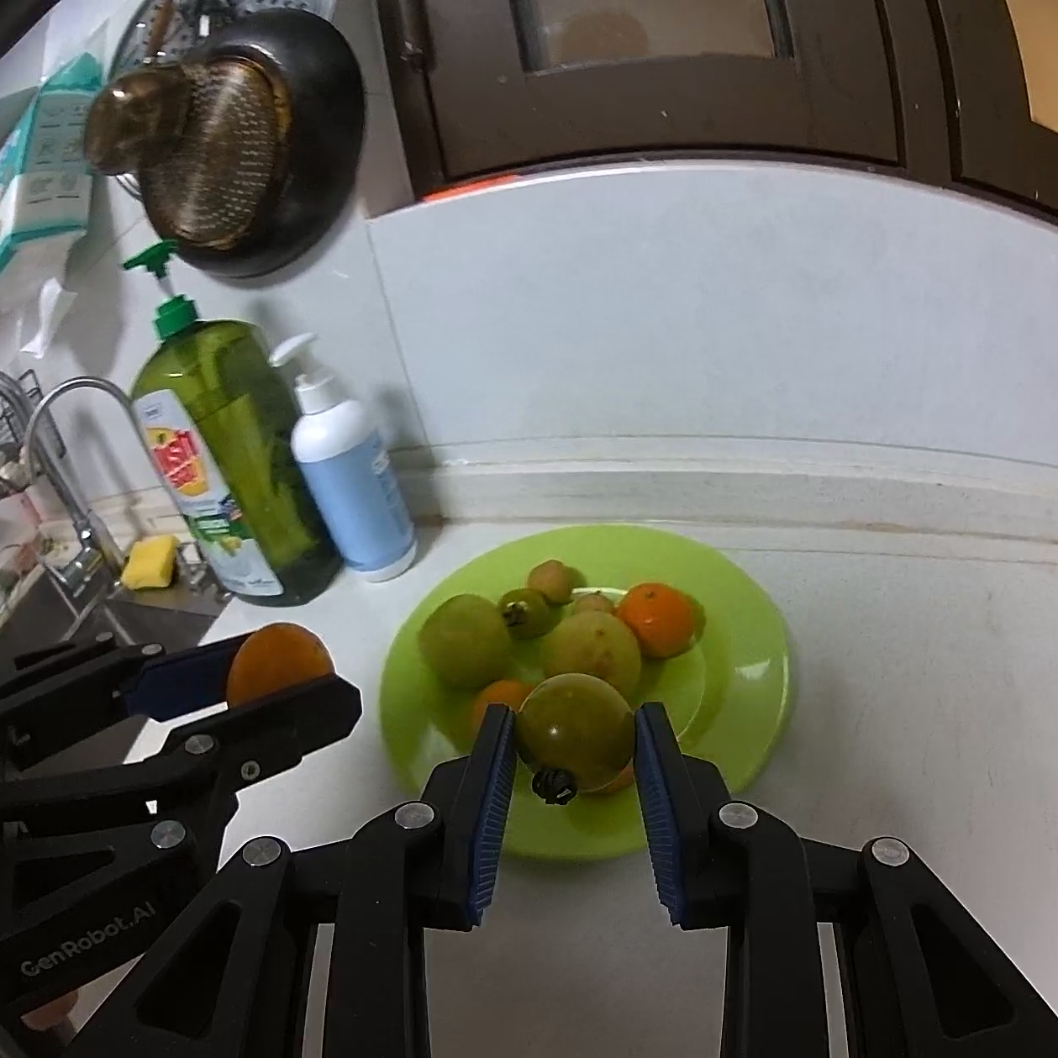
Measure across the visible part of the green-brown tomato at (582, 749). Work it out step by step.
Real size ~ 2.9 cm
Endpoints: (553, 678), (599, 790)
Apparent size = sqrt((599 - 553)**2 + (790 - 678)**2) = 121 px
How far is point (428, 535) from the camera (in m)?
0.409
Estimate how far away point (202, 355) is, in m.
0.245
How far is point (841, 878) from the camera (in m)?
0.062
